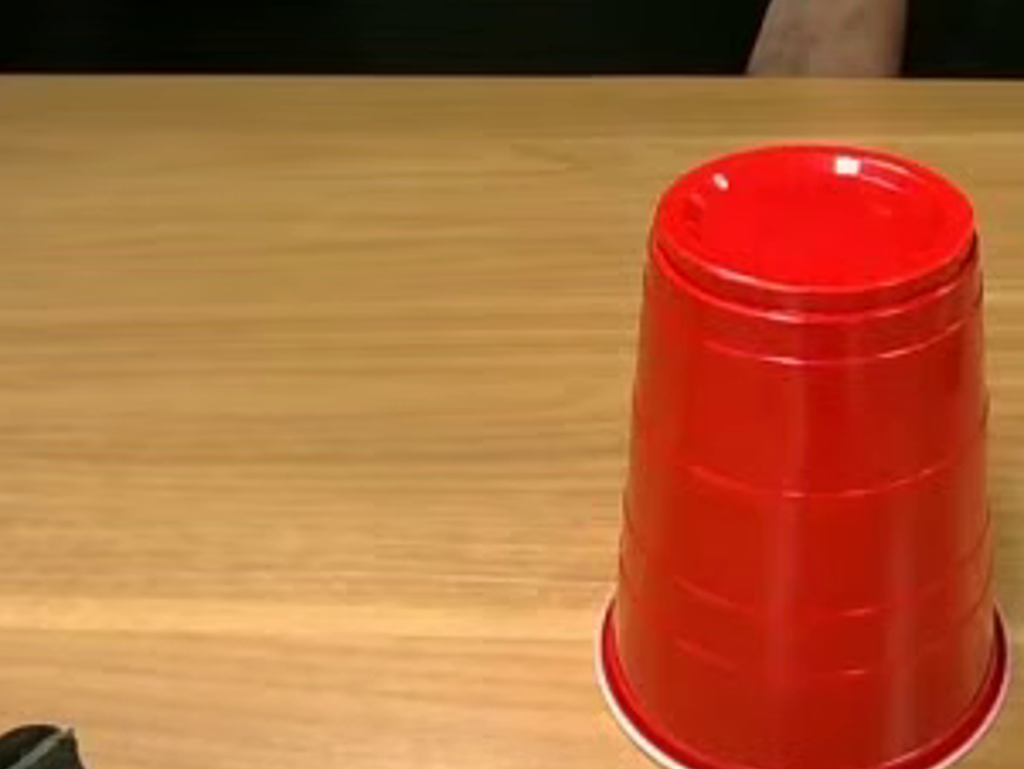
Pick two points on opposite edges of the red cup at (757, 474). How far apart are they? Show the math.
True span: about 7.1 cm
Edges: (631, 474), (984, 474)
Span in pixels = 984 - 631 = 353 px
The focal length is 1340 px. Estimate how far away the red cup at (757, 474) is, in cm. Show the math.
Depth = focal length * true span / span in pixels = 1340 * 7.1 / 353 = 27.0 cm
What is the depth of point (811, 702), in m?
0.267
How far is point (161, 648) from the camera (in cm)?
31.4
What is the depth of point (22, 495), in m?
0.363
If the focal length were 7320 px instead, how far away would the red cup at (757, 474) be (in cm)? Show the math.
Depth = focal length * true span / span in pixels = 7320 * 7.1 / 353 = 147.2 cm
